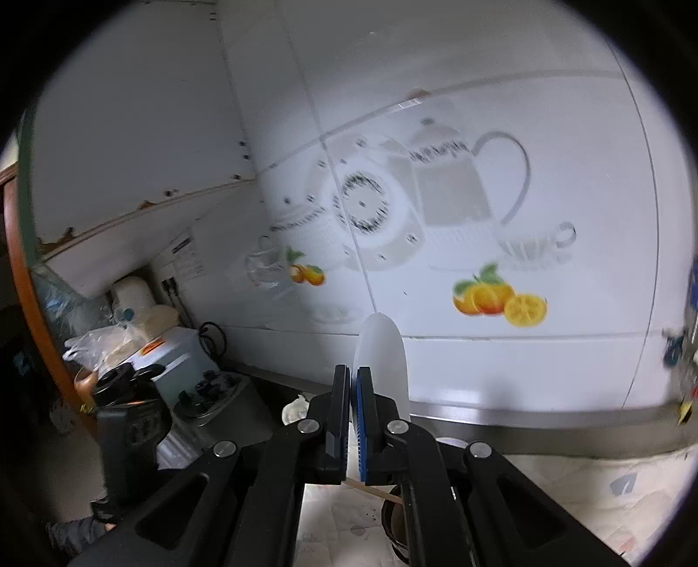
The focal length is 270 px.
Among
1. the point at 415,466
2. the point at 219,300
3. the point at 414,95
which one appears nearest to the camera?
the point at 415,466

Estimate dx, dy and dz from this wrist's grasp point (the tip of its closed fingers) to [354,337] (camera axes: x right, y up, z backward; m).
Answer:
(0.005, -0.014, -0.241)

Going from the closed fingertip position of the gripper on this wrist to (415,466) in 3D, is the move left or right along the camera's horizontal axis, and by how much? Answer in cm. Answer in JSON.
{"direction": "right", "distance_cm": 1.7}

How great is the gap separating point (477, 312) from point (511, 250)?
7.6 cm

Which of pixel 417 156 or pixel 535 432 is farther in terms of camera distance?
pixel 535 432

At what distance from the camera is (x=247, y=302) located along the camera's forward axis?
487 mm

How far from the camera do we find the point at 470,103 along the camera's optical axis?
0.546ft

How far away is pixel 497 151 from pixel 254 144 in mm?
304

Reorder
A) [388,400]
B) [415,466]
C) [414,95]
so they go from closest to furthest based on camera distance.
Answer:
[415,466] → [388,400] → [414,95]

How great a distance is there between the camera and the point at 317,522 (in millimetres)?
301

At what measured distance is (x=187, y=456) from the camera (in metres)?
0.365

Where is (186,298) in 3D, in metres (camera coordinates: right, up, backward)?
(-0.484, 0.008, -0.683)

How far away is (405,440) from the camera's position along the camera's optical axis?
7.3cm

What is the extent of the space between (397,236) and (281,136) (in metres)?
0.195

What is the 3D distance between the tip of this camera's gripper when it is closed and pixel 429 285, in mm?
174

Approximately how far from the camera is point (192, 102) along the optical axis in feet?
0.774

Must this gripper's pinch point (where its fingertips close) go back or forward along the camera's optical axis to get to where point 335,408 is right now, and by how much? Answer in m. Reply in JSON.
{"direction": "back", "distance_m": 0.040}

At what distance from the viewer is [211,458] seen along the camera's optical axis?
2.39 inches

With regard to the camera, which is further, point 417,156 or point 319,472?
point 417,156

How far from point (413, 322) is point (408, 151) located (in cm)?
18.9

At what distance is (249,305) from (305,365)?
0.156m

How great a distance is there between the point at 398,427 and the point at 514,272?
206 millimetres

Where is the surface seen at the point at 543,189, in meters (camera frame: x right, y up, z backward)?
(0.164, 0.095, -0.169)

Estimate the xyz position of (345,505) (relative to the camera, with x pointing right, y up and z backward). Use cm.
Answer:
(-0.8, -31.3, -32.2)

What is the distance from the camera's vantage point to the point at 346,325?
1.207 ft

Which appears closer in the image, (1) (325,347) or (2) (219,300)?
(1) (325,347)

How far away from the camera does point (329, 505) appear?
1.074 feet
